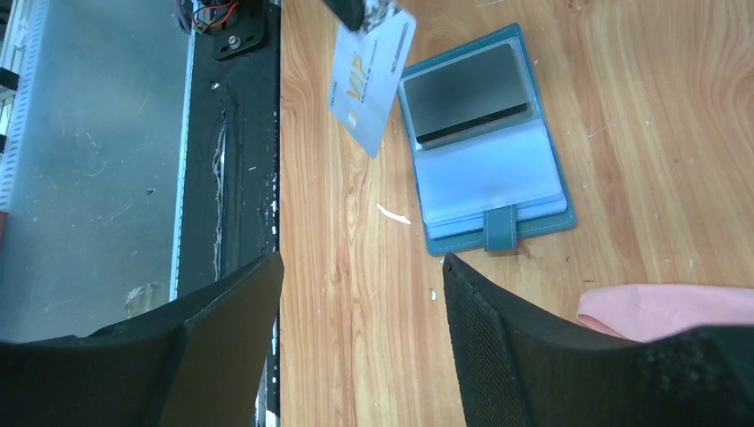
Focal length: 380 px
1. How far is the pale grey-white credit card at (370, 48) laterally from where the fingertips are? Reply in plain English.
Centering the tool tip on the pale grey-white credit card at (370, 48) calls for a sideways translation of 0.4 cm to the right.
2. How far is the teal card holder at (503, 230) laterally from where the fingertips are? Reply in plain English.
In the left-right direction, the teal card holder at (503, 230) is displaced from the claw by 9.3 cm to the right.
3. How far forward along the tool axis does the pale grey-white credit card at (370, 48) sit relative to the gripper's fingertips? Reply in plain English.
Looking down the gripper's axis, the fingertips are behind the pale grey-white credit card at (370, 48) by 10.5 cm.
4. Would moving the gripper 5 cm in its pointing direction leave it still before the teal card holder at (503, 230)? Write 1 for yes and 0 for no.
1
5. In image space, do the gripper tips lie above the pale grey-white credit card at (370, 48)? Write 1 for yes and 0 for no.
0.
